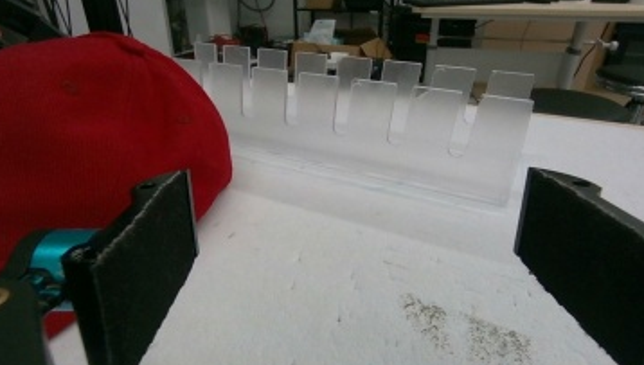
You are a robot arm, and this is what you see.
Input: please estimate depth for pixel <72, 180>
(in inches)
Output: 7.2 in.
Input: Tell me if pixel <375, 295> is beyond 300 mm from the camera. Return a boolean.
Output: False
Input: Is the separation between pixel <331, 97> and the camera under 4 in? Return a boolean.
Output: False
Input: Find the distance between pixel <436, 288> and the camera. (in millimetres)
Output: 180 mm.
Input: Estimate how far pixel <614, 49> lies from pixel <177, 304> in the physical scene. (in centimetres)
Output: 217.6 cm.
